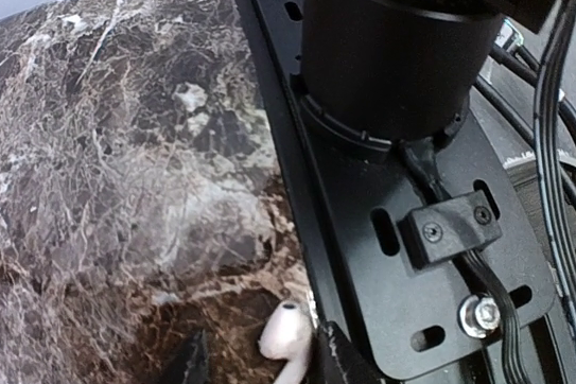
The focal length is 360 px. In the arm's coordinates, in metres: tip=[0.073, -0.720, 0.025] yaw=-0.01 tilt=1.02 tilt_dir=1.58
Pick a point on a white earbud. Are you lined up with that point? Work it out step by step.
White earbud: at (286, 336)
Spot straight below the gripper: (264, 339)
Gap right in the picture ≈ 0.006 m
Gap up in the picture ≈ 0.000 m
Picture right, in the arm's axes = (cos(yaw), sin(yaw)) = (cos(-0.01), sin(-0.01)) = (1.000, -0.010)
Picture up, in the arm's axes = (-sin(yaw), cos(yaw)) = (0.010, 1.000)
Move = gap right · picture right + gap up · picture up = 0.006 · (1.000, -0.010) + 0.000 · (0.010, 1.000) = (0.006, 0.000) m
Target = tip + move = (0.073, -0.720) + (0.006, 0.000) = (0.079, -0.720) m
Length of the move = √(0.006² + 0.000²) = 0.006 m
Lined up (within 0.02 m)? 0.006 < 0.02, so yes
